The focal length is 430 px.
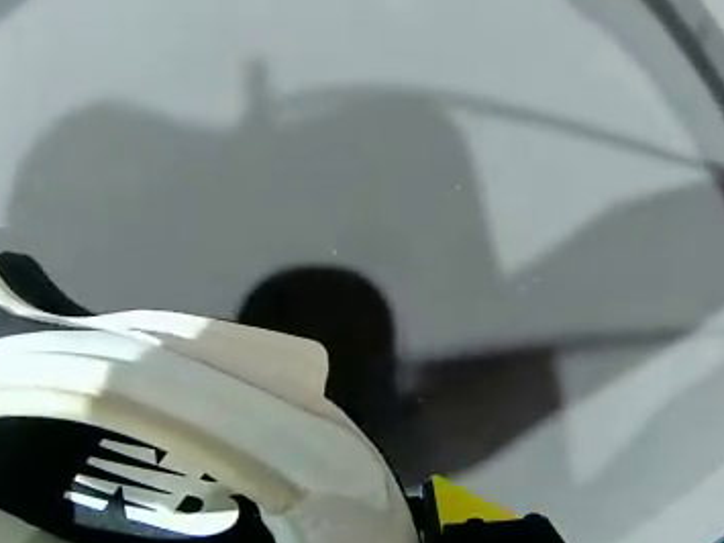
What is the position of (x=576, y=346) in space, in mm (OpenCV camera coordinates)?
(120, 40, 220)

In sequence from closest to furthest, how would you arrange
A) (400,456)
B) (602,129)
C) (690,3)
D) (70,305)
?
1. (70,305)
2. (400,456)
3. (602,129)
4. (690,3)

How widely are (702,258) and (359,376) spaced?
10.17 inches

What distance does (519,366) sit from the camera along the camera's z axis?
21.3 cm

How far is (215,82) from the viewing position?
18.5 cm

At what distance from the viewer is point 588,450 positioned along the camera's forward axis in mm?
223

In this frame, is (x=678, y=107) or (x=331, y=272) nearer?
(x=331, y=272)

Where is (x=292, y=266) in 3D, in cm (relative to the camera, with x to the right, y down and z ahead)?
(-3.1, -0.3, 19.2)

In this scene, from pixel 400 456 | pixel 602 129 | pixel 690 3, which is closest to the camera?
pixel 400 456

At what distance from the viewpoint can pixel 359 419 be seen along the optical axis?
0.648ft

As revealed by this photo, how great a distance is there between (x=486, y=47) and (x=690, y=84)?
0.19 meters

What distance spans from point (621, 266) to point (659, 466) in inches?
6.28

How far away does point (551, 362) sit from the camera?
0.712 ft

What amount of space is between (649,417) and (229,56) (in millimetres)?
333

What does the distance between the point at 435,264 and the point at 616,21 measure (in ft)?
0.74

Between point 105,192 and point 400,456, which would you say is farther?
point 400,456

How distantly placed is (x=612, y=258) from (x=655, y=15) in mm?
215

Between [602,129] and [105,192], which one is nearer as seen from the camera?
[105,192]

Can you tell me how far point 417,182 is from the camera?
203mm

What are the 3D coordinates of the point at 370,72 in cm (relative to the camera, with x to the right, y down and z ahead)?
(0.2, -9.9, 19.8)

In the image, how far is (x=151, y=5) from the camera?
177mm

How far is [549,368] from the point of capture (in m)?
0.22

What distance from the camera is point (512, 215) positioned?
0.21 metres
